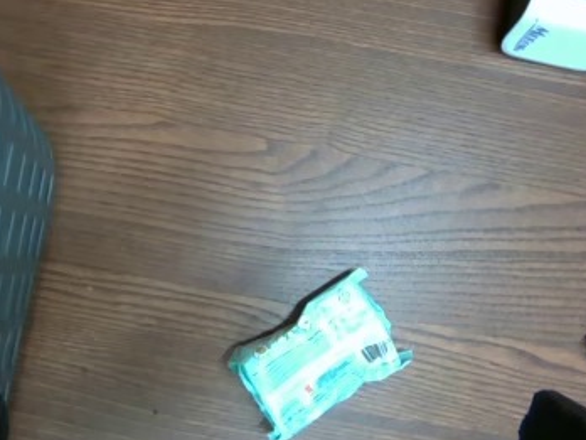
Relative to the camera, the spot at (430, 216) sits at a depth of 43.4 centimetres.
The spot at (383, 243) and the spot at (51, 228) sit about 25.4 centimetres from each other.
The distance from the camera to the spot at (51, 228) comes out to 40.3 centimetres.
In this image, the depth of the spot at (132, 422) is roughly 39.7 centimetres.
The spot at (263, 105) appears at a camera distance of 43.0 centimetres.
